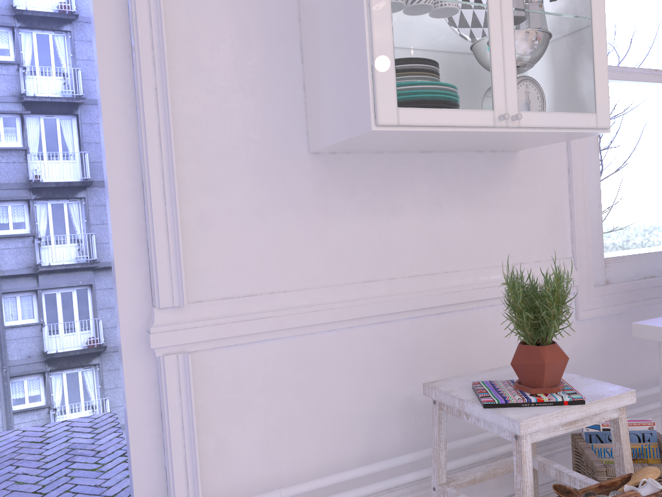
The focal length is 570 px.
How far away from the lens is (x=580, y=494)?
1.38m

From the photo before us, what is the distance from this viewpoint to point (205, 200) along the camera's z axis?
62.7 inches

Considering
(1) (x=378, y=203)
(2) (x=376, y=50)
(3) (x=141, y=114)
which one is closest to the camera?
(2) (x=376, y=50)

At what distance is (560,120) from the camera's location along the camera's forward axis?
162 centimetres

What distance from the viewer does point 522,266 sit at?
2080 millimetres

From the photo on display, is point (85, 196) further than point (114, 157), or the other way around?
point (85, 196)

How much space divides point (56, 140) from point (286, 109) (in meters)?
3.42

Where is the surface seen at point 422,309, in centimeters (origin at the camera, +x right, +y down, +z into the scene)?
(30, 20, 188)

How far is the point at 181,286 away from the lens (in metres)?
1.53

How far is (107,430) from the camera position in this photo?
305 cm

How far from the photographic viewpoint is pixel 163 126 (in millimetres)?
1515

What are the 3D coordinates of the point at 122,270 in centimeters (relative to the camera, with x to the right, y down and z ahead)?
(-56, 6, 155)

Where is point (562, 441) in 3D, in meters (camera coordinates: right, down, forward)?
(0.88, 0.73, 2.17)

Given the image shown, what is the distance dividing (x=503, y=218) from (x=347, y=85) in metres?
0.87

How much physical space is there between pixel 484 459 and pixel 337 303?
0.77 metres

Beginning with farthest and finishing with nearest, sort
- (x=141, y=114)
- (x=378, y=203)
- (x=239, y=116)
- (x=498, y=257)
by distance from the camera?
(x=498, y=257)
(x=378, y=203)
(x=239, y=116)
(x=141, y=114)

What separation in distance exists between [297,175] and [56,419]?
12.3 ft

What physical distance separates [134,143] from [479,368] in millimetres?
1346

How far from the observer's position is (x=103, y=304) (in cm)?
460

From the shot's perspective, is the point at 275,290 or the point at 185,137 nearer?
the point at 185,137

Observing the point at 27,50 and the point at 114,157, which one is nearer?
the point at 114,157

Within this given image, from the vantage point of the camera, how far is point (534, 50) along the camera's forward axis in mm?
1577

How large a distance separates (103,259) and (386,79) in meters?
3.80
